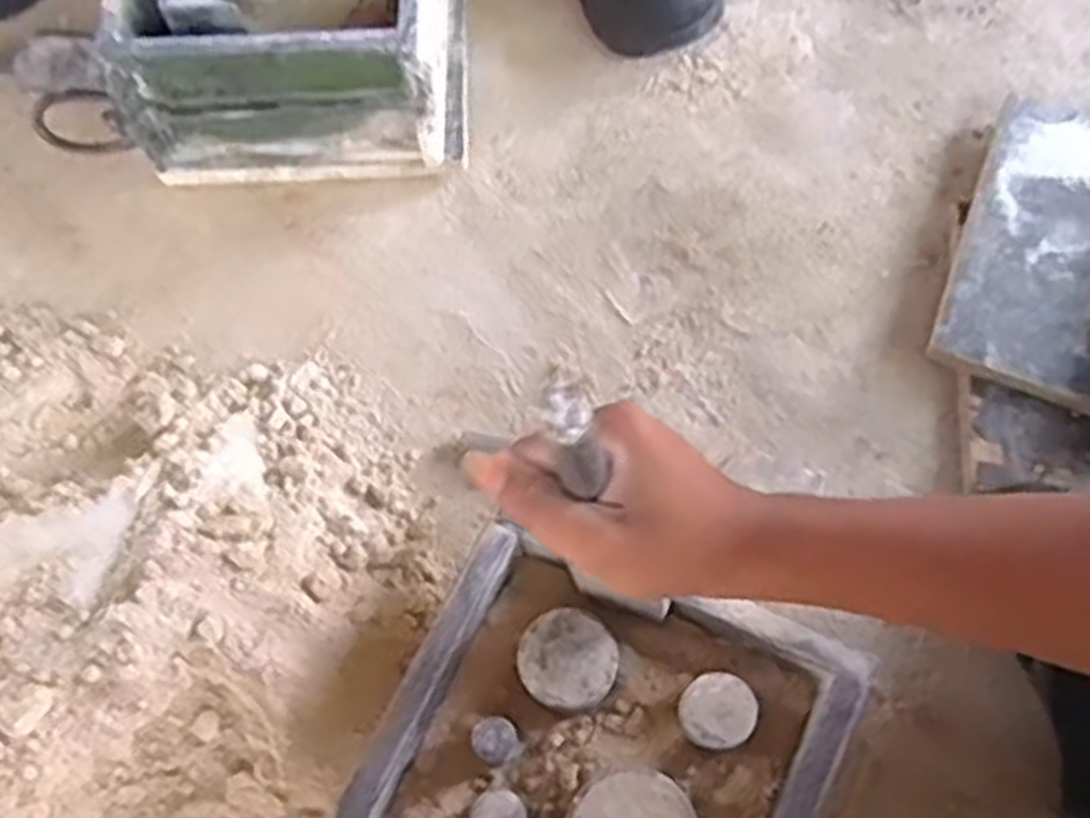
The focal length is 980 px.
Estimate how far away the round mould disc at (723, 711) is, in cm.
57.6
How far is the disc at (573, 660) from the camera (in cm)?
59.3
